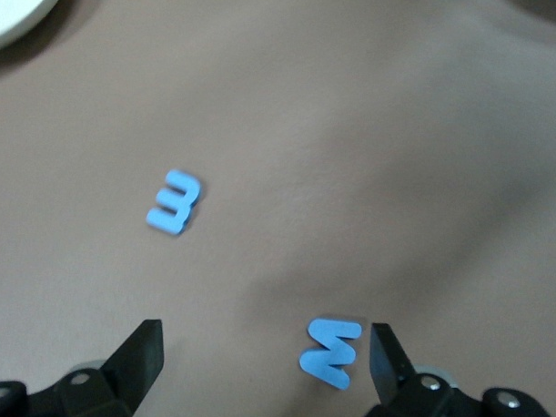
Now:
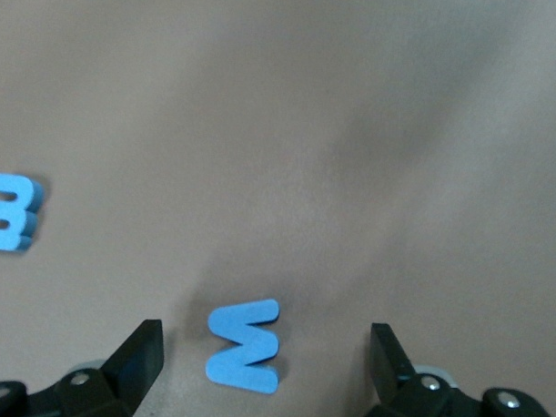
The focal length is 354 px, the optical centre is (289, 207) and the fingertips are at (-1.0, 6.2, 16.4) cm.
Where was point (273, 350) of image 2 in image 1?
[351, 360]
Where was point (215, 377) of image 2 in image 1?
[305, 367]
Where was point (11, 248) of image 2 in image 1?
[176, 230]
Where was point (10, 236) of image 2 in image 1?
[177, 221]
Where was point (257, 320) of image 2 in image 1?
[344, 335]
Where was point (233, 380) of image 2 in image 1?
[318, 373]
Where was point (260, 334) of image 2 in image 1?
[344, 346]
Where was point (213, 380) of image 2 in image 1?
[304, 368]
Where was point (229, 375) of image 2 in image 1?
[316, 369]
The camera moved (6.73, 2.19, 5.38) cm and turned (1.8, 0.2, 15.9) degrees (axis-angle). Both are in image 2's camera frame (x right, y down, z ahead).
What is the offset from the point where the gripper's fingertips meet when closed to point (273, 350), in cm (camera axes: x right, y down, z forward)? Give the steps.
In image 1: (351, 360)
Lens distortion: small
Without the rotation = (351, 360) rotated by (-1.8, -0.2, -15.9) degrees = (392, 350)
Shift in x = 392 - 273 = 119 px
Pixels from centre = 392 - 289 = 103 px
Depth = (focal length * move right - pixels from centre * move ahead) / shift = (354 * 6.73 - 103 * 5.38) / 119 = (2382.42 - 554.14) / 119 = 1828.28 / 119 = 15.4 cm
Right of the camera = (x - centre x) * depth / focal length = (273 - 289) * 15.4 / 354 = -0.7 cm
Down from the camera = (y - centre y) * depth / focal length = (350 - 207) * 15.4 / 354 = 6.2 cm
From the fingertips = (right, down, depth) - fingertips = (-0.7, 6.2, 15.4) - (-1.0, 6.2, 16.4) = (0.3, 0.0, -1.0) cm
Between the fingers? yes
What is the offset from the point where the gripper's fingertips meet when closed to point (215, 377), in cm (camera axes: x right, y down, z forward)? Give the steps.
In image 1: (305, 367)
Lens distortion: small
Without the rotation = (305, 367) rotated by (-1.8, -0.2, -15.9) degrees = (349, 370)
Shift in x = 349 - 215 = 134 px
Pixels from centre = 349 - 289 = 60 px
Depth = (focal length * move right - pixels from centre * move ahead) / shift = (354 * 6.73 - 60 * 5.38) / 134 = (2382.42 - 322.8) / 134 = 2059.62 / 134 = 15.4 cm
Right of the camera = (x - centre x) * depth / focal length = (215 - 289) * 15.4 / 354 = -3.2 cm
Down from the camera = (y - centre y) * depth / focal length = (377 - 207) * 15.4 / 354 = 7.4 cm
From the fingertips = (right, down, depth) - fingertips = (-3.2, 7.4, 15.4) - (-1.0, 6.2, 16.4) = (-2.2, 1.2, -1.0) cm
Between the fingers? maybe
